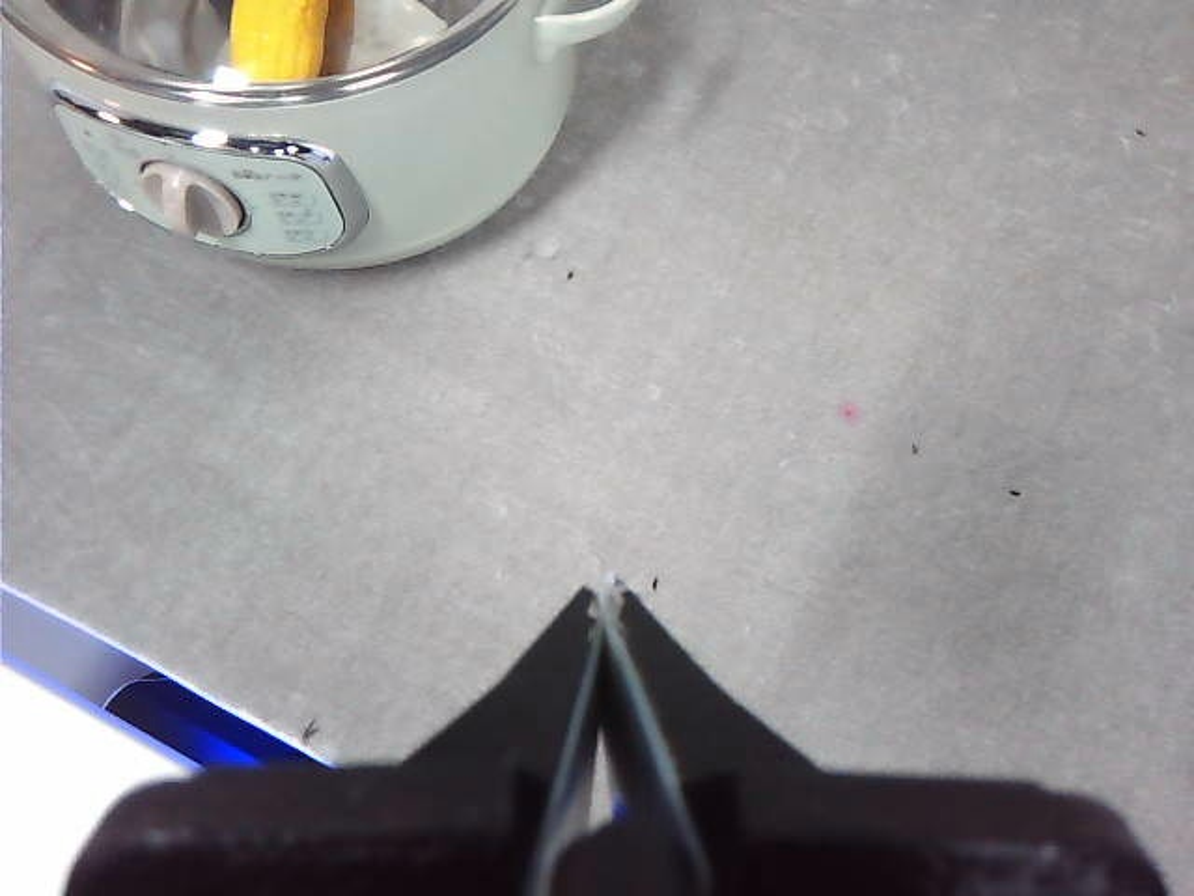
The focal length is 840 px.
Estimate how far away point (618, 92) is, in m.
0.475
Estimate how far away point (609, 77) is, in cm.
47.8
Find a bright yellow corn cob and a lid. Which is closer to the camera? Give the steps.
Bright yellow corn cob: pixel (275, 32), depth ≈ 37.2 cm
Lid: pixel (213, 51), depth ≈ 42.5 cm
Compare the depths: 37.2 < 42.5
Closer to the camera: bright yellow corn cob
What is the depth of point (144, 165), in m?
0.327
